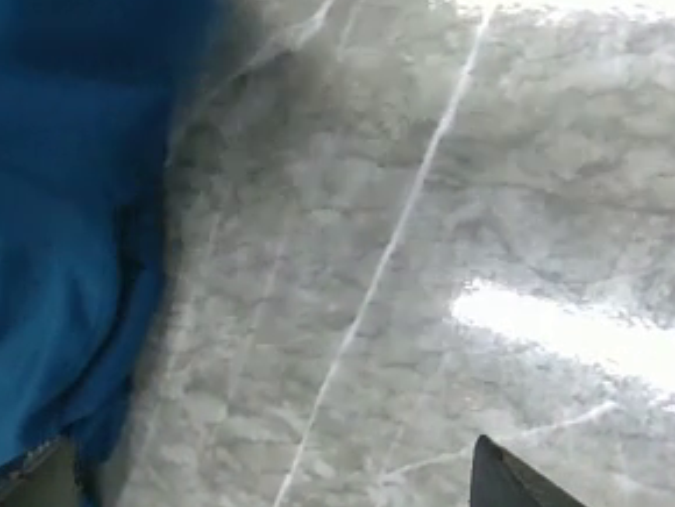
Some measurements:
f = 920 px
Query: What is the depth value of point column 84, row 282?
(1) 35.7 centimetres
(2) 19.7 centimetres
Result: 1
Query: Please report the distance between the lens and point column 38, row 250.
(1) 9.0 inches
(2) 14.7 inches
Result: 2
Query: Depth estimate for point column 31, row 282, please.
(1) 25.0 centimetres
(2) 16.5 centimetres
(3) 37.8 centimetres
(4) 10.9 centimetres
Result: 3
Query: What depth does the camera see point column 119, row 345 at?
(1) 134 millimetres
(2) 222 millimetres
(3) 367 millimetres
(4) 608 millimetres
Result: 3
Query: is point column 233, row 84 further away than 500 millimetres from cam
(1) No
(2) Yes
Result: 1
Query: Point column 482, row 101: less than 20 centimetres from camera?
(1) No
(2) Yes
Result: 1
